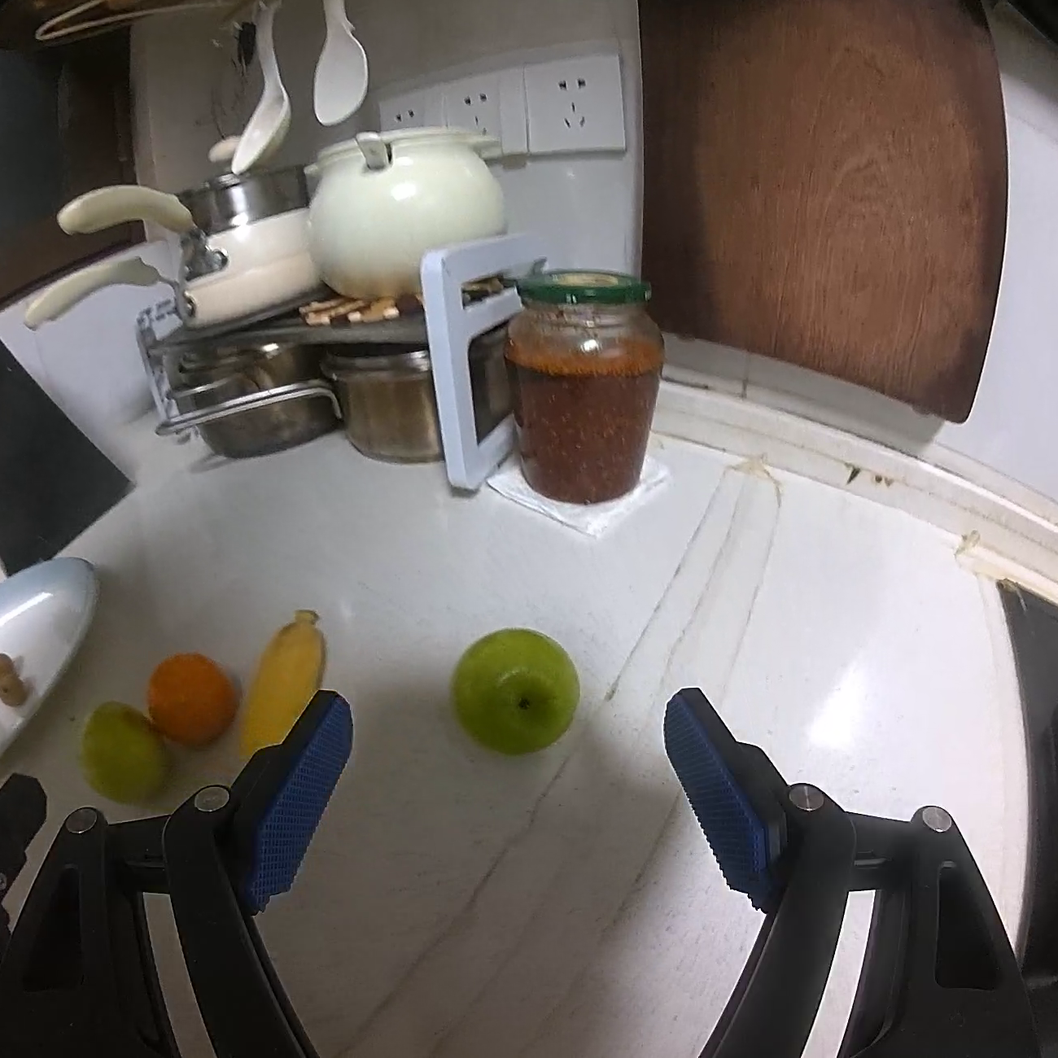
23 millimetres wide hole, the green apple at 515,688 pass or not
no
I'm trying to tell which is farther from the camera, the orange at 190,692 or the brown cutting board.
the brown cutting board
